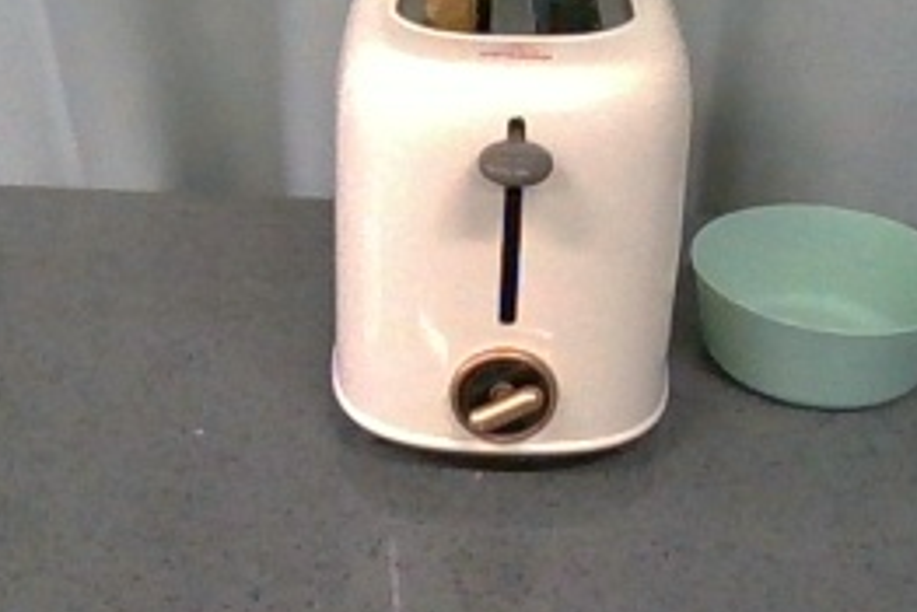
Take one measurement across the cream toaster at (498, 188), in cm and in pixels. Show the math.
Actual size ≈ 12.5 cm
Edges: (336, 186), (682, 191)
Size in pixels = √((682 − 336)² + (191 − 186)²) = 346 px
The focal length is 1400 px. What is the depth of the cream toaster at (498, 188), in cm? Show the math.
Distance = focal length × actual size / size in pixels = 1400 × 12.5 / 346 = 50.6 cm
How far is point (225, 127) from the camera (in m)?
0.79
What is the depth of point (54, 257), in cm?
72.7
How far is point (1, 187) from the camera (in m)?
0.80
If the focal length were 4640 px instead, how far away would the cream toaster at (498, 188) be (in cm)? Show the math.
Distance = focal length × actual size / size in pixels = 4640 × 12.5 / 346 = 167.6 cm
